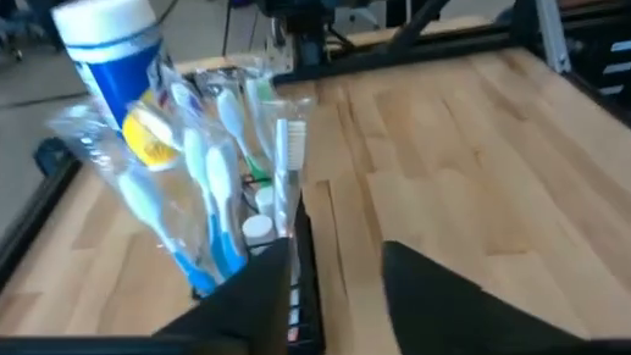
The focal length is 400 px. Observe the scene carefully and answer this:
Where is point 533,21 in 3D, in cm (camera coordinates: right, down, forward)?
(33.7, -24.1, 62.3)

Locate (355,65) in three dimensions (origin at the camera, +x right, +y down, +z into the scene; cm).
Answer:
(6.5, -18.4, 65.3)

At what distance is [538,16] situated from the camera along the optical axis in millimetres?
608

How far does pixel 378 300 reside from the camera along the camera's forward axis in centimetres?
32.3

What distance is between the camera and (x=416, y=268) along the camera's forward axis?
0.086m

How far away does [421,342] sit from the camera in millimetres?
80

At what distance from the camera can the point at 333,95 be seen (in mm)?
619

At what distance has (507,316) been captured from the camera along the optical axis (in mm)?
65

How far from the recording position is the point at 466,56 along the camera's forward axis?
0.665m

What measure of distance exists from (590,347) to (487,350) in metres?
0.019

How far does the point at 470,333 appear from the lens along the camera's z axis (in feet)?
0.204

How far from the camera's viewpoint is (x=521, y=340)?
56mm

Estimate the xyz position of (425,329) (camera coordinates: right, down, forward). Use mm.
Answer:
(22, 30, 78)
